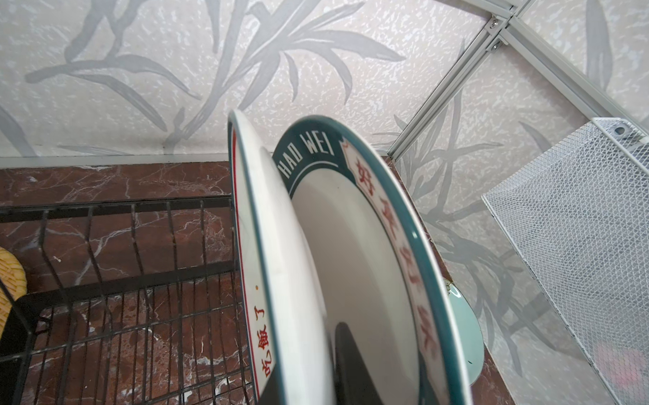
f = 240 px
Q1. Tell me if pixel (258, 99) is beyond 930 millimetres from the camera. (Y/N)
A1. N

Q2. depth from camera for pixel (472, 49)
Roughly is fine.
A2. The z-distance from the camera to pixel (472, 49) is 516 millimetres.

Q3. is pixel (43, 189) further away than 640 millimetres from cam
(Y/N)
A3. N

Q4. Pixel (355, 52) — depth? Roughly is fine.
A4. From the viewpoint of this photo, pixel (355, 52) is 454 millimetres away.

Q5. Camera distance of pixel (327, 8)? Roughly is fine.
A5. The camera sees pixel (327, 8) at a depth of 375 millimetres.

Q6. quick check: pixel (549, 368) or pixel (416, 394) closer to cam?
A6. Between pixel (416, 394) and pixel (549, 368), the nearer to the camera turns out to be pixel (416, 394).

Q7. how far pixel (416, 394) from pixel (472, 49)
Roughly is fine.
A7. The direct distance between pixel (416, 394) and pixel (472, 49) works out to 639 millimetres.

